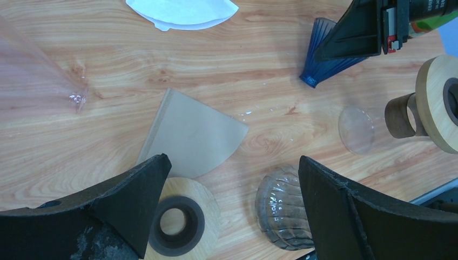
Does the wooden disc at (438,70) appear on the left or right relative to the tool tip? Right
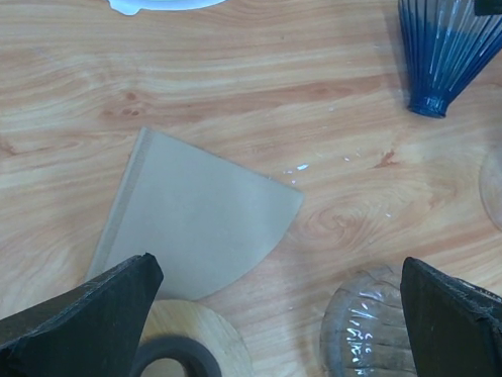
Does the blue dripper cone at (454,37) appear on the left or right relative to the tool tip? Right
